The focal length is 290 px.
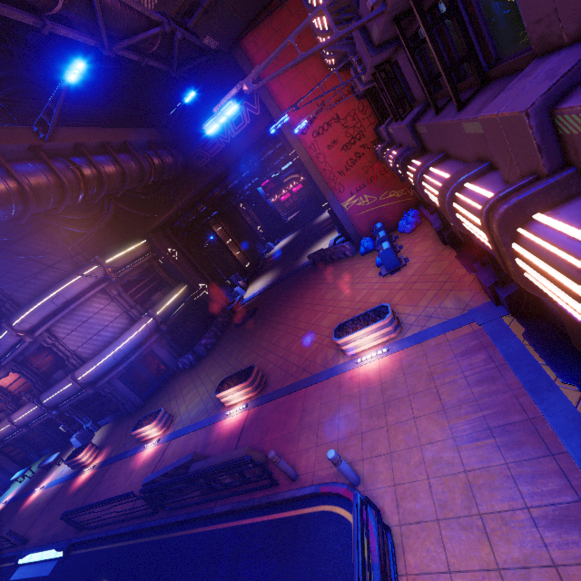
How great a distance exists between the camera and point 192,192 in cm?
2056

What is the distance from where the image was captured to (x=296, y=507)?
7176 mm

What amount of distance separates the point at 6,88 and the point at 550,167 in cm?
2656

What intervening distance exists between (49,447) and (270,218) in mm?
39299

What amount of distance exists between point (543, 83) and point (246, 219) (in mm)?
38555

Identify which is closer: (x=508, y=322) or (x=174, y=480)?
(x=508, y=322)

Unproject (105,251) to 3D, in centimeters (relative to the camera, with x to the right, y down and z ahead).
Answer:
(-1311, -280, 2061)

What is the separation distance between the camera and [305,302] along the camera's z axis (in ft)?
55.5

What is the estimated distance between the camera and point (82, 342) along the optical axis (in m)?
18.4

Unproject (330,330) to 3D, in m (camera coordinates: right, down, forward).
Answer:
(1.75, 1.75, 12.58)

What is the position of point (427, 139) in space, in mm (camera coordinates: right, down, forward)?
(2781, -3077, 5914)

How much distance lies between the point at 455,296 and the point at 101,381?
20.5m

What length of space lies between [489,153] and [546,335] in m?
5.29

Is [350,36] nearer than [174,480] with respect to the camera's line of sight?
No

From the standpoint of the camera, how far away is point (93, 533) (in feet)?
37.4

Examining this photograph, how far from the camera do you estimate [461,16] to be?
354cm

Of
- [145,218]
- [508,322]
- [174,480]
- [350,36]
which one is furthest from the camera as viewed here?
[145,218]

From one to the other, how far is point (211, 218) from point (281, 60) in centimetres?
1431

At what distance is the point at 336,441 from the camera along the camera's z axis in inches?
306

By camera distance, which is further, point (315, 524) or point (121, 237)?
point (121, 237)

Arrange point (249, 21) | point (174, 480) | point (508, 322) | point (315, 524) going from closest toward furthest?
point (315, 524) → point (508, 322) → point (174, 480) → point (249, 21)

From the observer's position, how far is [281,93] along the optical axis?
49.4 ft

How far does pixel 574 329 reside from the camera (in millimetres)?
3459
